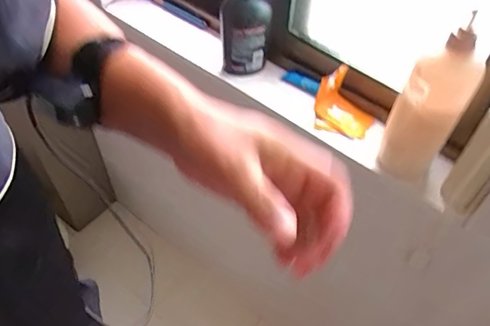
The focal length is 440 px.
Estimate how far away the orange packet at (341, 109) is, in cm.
74.7
